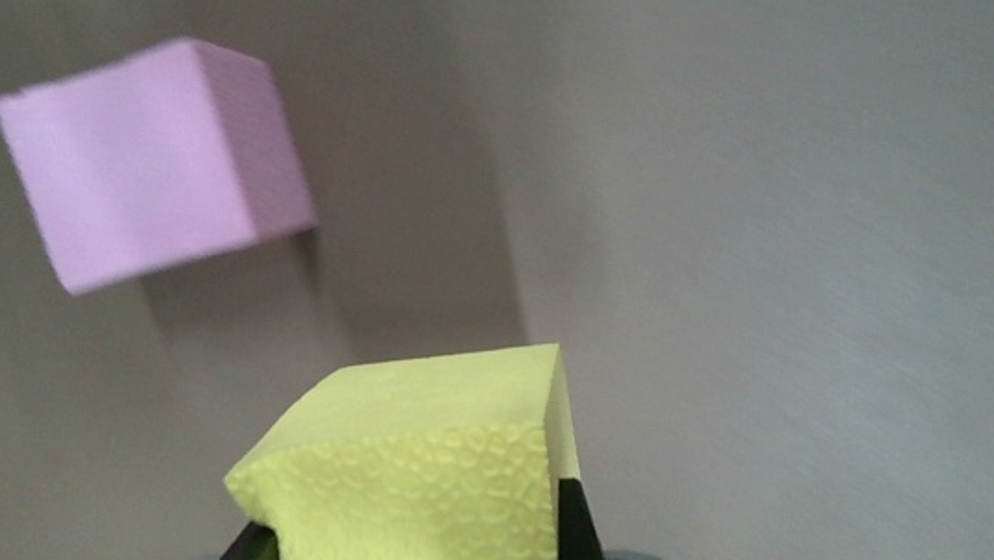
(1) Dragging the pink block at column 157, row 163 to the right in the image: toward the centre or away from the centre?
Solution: toward the centre
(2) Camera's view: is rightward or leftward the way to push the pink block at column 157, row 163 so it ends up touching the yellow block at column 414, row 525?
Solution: rightward
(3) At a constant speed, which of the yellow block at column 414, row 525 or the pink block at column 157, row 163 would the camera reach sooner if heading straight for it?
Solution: the yellow block
